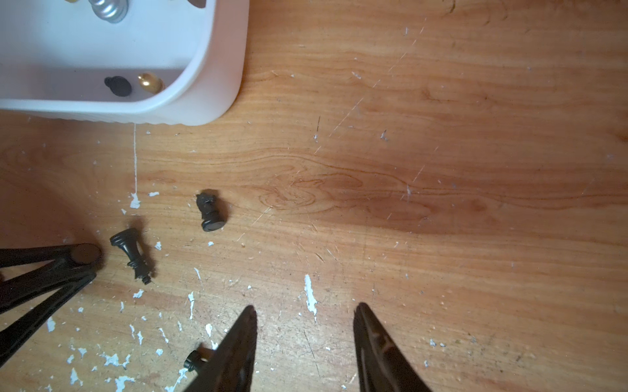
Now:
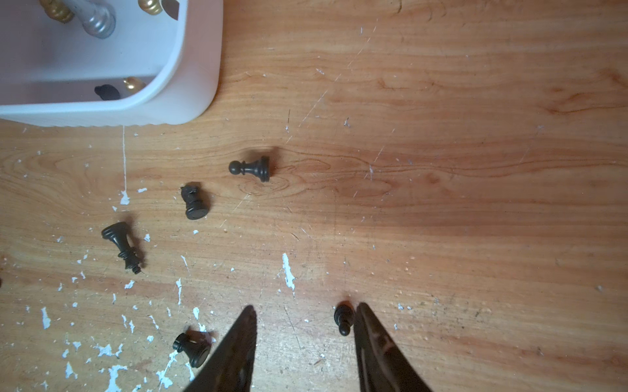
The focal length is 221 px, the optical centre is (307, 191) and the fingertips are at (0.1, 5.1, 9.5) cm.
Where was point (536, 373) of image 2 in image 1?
out of view
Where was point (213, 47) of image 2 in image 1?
[239, 43]
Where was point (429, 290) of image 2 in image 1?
[466, 328]
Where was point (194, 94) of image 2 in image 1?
[216, 96]
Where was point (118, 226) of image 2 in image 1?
[128, 233]
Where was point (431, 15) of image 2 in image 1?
[489, 18]
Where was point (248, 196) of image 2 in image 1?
[269, 210]
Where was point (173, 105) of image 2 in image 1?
[193, 108]
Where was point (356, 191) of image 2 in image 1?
[390, 213]
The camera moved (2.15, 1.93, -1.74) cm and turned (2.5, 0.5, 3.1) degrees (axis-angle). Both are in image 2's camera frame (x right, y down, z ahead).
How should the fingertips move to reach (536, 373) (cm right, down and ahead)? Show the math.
In image 1: out of view, so can't triangulate
Estimated depth: about 15.5 cm
Right of the camera: about 16.1 cm
Down from the camera: about 12.0 cm
Offset = (right, down, depth) - fingertips = (16.1, 12.0, 15.5) - (0.1, 5.1, 9.5) = (16.0, 6.9, 6.0) cm
Between the fingers? no
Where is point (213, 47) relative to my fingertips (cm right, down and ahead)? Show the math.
In image 1: (239, 43)
Lens distortion: small
Without the rotation = (239, 43) rotated by (-2.5, -0.5, -3.1) degrees = (231, 60)
Disparity in x = 231 - 213 = 18 px
Pixels from centre = 231 - 307 = -76 px
Depth = (focal length * move right - pixels from centre * move ahead) / disparity = (221 * 2.15 - (-76) * (-1.74)) / 18 = (475.15 - 132.24) / 18 = 342.91 / 18 = 19.1 cm
Right of the camera: about -8.1 cm
Down from the camera: about -11.6 cm
Offset = (right, down, depth) - fingertips = (-8.1, -11.6, 19.1) - (0.1, 5.1, 9.5) = (-8.2, -16.7, 9.6) cm
Between the fingers? no
